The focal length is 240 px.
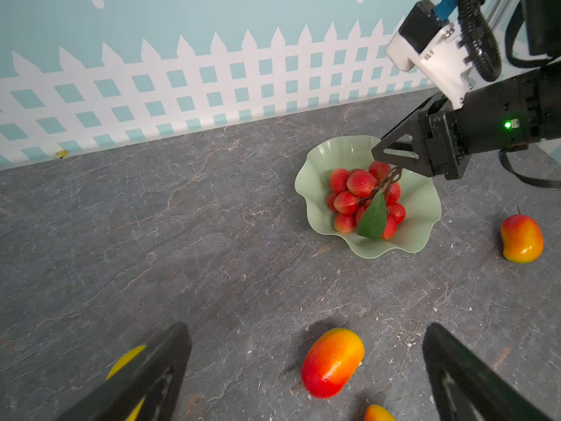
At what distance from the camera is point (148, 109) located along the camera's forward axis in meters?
0.52

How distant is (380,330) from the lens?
0.31 metres

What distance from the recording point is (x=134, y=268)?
1.218ft

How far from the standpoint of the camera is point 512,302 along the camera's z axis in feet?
1.05

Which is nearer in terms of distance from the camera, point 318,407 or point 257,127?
point 318,407

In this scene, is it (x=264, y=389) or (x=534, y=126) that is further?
(x=264, y=389)

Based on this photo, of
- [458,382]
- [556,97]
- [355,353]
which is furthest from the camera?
[355,353]

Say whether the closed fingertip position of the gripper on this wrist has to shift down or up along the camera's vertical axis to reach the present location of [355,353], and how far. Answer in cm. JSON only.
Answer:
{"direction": "down", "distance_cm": 10.7}

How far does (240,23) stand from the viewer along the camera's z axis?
0.45m

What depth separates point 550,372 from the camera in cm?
27.4

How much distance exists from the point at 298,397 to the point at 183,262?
0.23 meters

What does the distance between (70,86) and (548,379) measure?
841 mm

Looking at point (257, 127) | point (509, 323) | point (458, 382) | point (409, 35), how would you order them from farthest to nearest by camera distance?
point (257, 127)
point (509, 323)
point (409, 35)
point (458, 382)

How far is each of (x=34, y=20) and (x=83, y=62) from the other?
2.55 inches

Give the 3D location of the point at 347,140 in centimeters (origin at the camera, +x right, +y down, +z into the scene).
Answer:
(12.8, -12.1, 42.4)

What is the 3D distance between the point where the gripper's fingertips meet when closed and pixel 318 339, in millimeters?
218

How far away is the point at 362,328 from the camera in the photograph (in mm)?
314

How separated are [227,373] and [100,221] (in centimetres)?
30.8

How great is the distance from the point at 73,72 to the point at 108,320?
0.40 metres

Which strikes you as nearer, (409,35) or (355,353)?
(409,35)

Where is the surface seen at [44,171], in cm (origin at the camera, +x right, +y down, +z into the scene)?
(-43.1, -6.8, 47.9)

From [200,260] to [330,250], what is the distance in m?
0.20

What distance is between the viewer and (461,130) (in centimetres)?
20.7

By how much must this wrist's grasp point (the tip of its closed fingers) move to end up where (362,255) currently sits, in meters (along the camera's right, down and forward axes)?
(0.102, 0.009, 0.213)

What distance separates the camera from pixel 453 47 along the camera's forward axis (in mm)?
188

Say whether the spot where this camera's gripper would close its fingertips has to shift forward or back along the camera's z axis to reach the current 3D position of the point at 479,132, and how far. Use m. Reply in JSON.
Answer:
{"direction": "forward", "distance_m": 0.101}

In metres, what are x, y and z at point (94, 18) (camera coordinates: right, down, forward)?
(-0.291, -0.285, 0.396)
